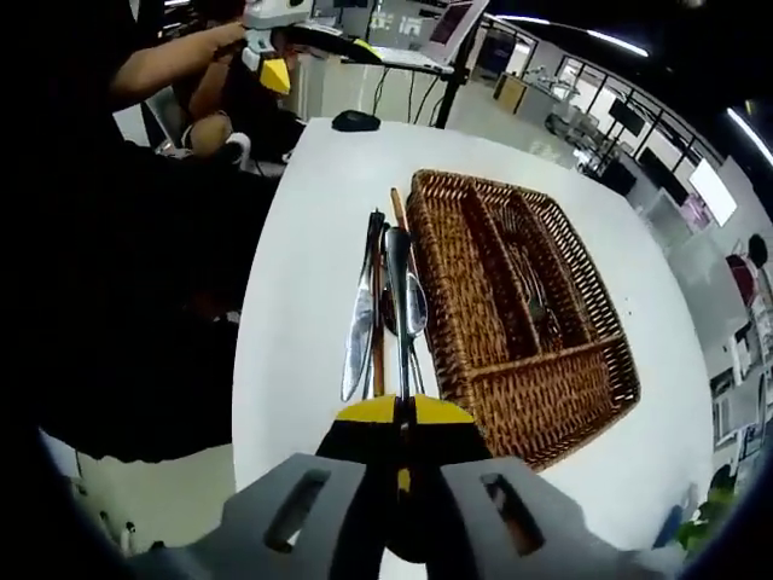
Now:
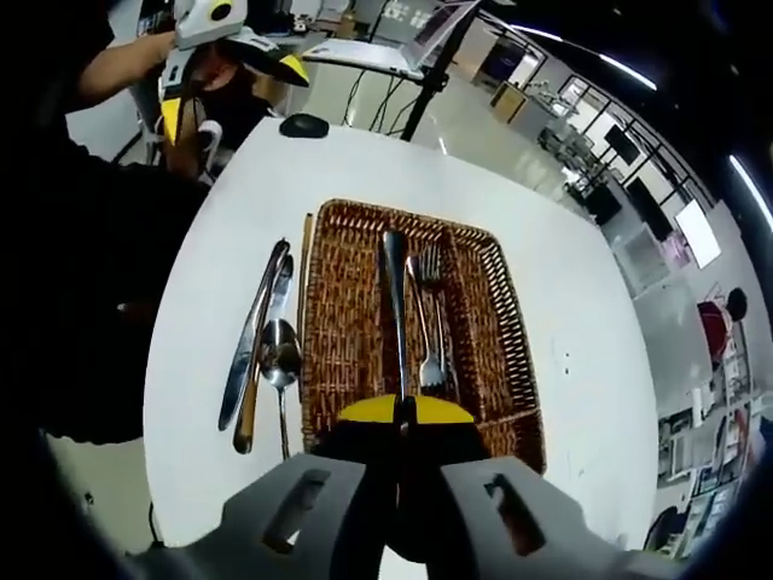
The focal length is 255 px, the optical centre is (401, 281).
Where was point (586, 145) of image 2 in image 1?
[592, 124]
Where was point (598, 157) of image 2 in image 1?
[605, 134]
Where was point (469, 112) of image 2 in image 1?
[475, 108]
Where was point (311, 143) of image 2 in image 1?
[365, 135]
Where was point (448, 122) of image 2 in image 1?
[458, 120]
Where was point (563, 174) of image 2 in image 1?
[575, 156]
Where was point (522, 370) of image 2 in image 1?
[601, 304]
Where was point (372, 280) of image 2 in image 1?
[467, 238]
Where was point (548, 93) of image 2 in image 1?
[547, 78]
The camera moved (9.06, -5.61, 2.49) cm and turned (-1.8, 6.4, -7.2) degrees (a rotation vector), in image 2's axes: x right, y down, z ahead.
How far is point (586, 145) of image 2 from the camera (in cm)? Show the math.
Match in image 1: (592, 124)
Lens distortion: too large to triangulate
Depth ≈ 364.8 cm
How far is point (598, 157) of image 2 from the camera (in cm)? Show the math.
Match in image 1: (605, 134)
Lens distortion: too large to triangulate
Depth ≈ 346.2 cm
